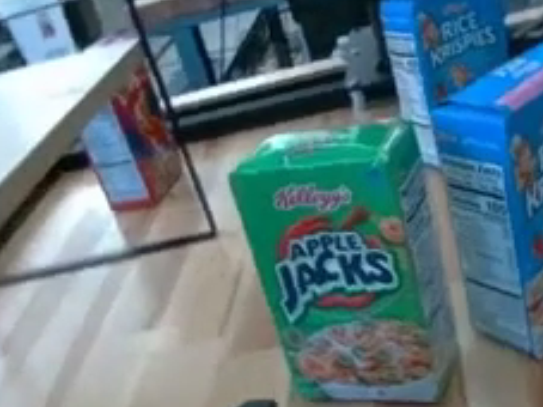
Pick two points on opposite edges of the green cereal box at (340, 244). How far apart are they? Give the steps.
True size: about 12.2 cm
Edges: (318, 132), (371, 398)
Size in the image = sqrt((371 - 318)^2 + (398 - 132)^2) = 271 px
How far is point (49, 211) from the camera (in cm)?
69.0
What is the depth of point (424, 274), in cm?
32.7
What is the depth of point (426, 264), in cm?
33.1
